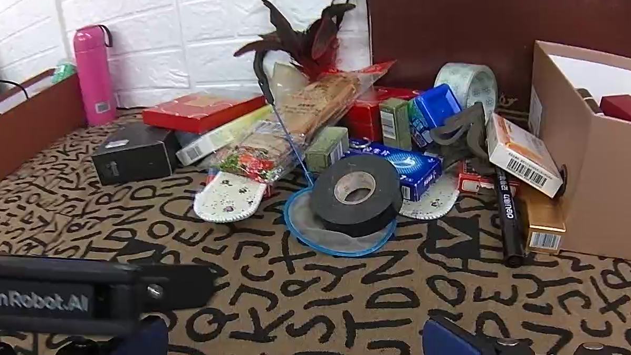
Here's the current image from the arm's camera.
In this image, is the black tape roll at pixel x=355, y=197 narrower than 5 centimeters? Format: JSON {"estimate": false}
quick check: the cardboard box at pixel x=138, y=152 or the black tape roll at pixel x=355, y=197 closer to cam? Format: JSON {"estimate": "black tape roll"}
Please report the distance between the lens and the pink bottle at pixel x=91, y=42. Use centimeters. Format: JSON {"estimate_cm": 58.7}
